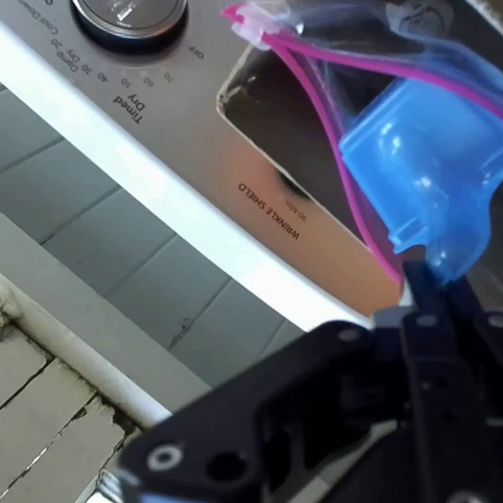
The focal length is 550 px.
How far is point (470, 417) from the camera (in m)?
0.089
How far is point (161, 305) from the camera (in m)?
0.599
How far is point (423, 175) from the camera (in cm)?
15.4
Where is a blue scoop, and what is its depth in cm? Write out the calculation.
Position in the image: (432, 147)
Edge pixels: (351, 129), (489, 209)
Apparent span = sqrt((489 - 351)^2 + (209 - 129)^2) = 160 px
Real span: about 4.6 cm
Distance from the camera = focal length * real span / apparent span = 550 * 4.6 / 160 = 15.8 cm
